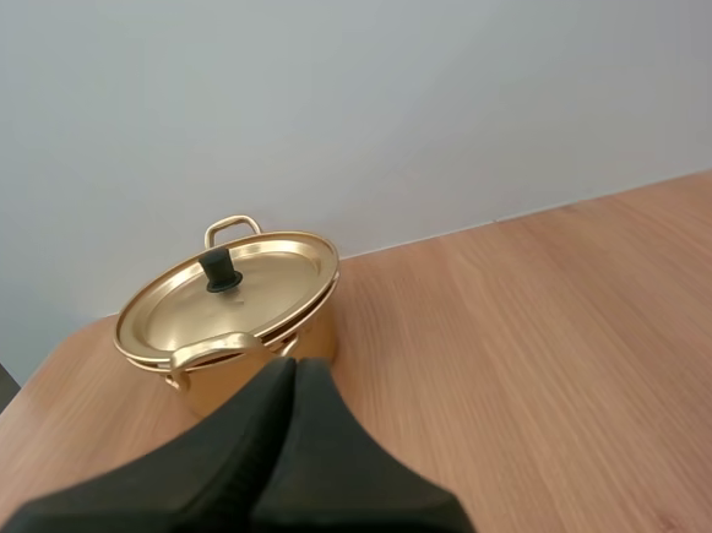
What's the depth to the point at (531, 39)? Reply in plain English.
About 41.4 cm.
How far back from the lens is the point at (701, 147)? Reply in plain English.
About 47.1 cm.
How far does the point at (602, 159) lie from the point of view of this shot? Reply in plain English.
I'd say 47.3 cm.
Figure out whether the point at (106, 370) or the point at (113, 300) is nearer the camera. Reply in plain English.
The closer one is the point at (106, 370).
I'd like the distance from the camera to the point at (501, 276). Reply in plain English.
That's 40.5 cm.
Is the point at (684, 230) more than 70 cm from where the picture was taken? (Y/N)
N.
